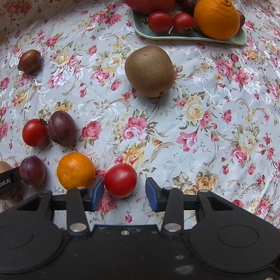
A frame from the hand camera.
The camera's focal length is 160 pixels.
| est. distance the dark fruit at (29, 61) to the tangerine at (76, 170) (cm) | 16.9 |
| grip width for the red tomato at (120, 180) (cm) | 3.0 |
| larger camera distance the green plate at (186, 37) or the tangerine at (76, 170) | green plate |
